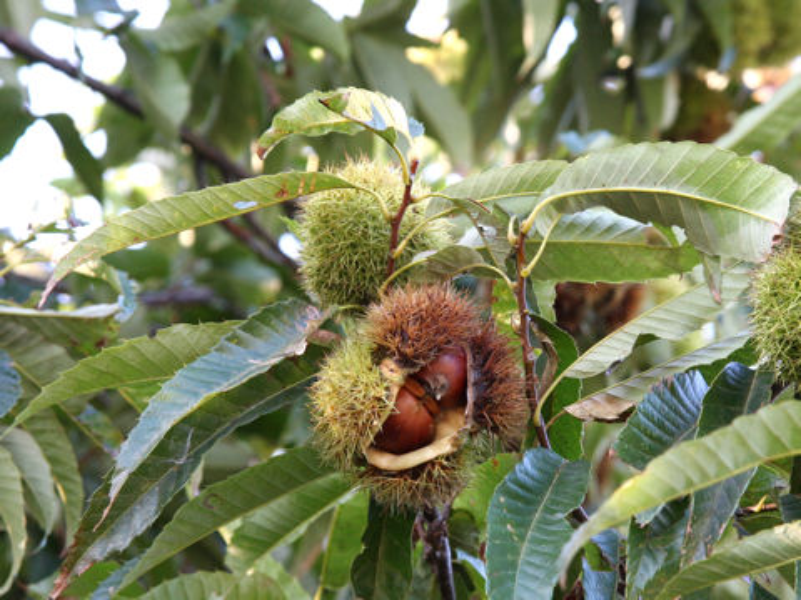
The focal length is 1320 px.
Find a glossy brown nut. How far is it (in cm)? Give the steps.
Pixel: (406, 425)
Opposite edges: (392, 452), (419, 400)
Size in pixels = √((419 − 392)² + (452 − 400)²) = 59 px
True size ≈ 2.0 cm
Distance = focal length × true size / size in pixels = 1320 × 2.0 / 59 = 44.7 cm
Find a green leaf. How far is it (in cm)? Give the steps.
Pixel: (192, 215)
Opposite edges: (59, 262), (346, 182)
Size in pixels = √((346 − 59)² + (262 − 182)²) = 298 px
True size ≈ 10.3 cm
Distance = focal length × true size / size in pixels = 1320 × 10.3 / 298 = 45.6 cm
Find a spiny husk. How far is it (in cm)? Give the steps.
Pixel: (449, 329)
Opposite edges: (389, 294), (528, 412)
Size in pixels = √((528 − 389)² + (412 − 294)²) = 182 px
True size ≈ 6.3 cm
Distance = focal length × true size / size in pixels = 1320 × 6.3 / 182 = 45.7 cm
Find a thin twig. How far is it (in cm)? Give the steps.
Pixel: (528, 342)
Opposite edges: (519, 232), (543, 447)
Size in pixels = √((543 − 519)² + (447 − 232)²) = 216 px
True size ≈ 7.6 cm
Distance = focal length × true size / size in pixels = 1320 × 7.6 / 216 = 46.4 cm
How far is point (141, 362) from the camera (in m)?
0.48
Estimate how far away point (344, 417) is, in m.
0.45
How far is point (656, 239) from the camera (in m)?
0.49
